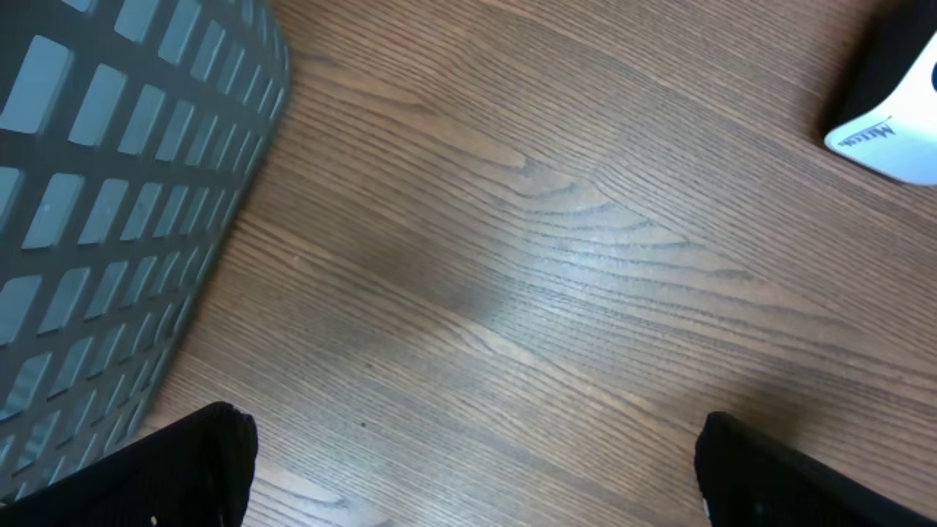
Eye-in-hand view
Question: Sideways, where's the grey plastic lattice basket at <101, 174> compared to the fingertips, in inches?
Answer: Maybe 5.1 inches left.

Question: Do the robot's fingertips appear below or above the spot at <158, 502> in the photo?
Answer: The robot's fingertips appear above the spot at <158, 502> in the photo.

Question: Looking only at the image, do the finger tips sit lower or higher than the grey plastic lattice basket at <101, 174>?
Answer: The finger tips are lower in the image.

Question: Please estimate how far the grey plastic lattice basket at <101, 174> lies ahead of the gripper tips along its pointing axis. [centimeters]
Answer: The grey plastic lattice basket at <101, 174>: 9.1 centimeters.

